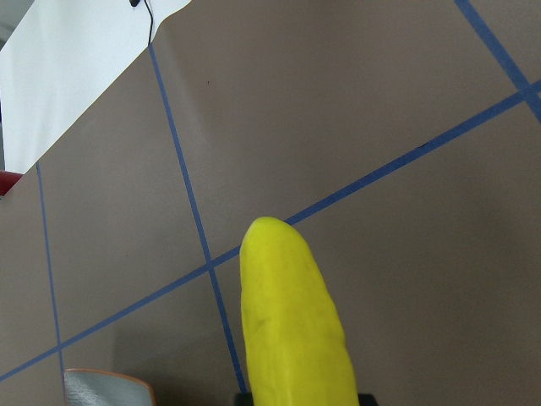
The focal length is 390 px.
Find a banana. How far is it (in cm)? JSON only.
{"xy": [297, 357], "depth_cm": 13.9}
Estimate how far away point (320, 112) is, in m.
0.46
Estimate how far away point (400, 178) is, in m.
0.39
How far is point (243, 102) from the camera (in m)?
0.53
